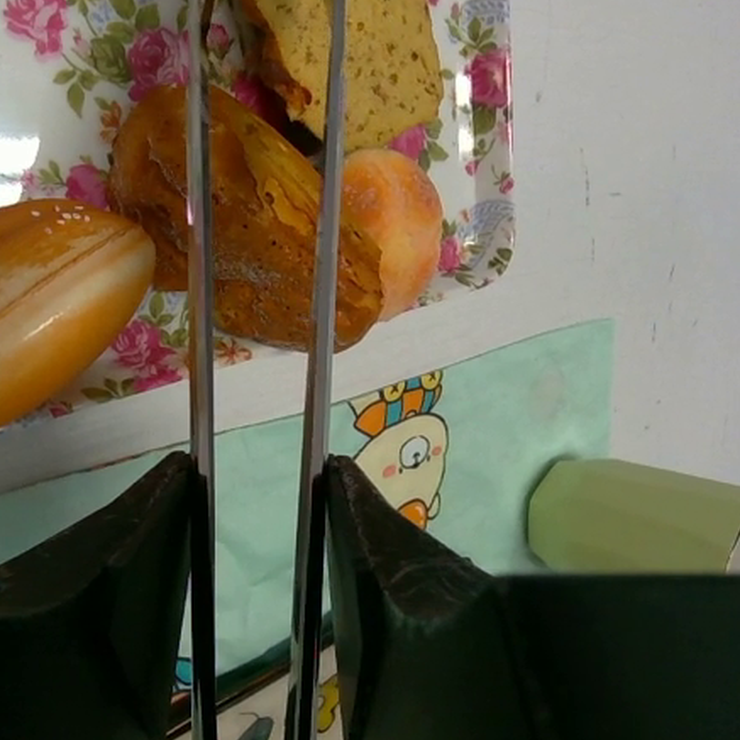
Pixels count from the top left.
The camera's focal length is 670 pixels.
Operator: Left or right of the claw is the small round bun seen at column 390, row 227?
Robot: right
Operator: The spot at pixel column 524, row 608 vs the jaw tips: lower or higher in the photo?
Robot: lower
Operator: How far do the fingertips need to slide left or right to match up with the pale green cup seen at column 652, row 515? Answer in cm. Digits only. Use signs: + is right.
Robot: 19.1
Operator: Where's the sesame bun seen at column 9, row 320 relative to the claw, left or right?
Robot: left
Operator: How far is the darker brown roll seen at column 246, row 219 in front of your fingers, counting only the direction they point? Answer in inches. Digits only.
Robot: 3.1
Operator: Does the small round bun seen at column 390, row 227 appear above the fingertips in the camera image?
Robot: yes
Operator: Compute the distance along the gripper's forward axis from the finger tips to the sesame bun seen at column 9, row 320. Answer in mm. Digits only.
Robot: 29
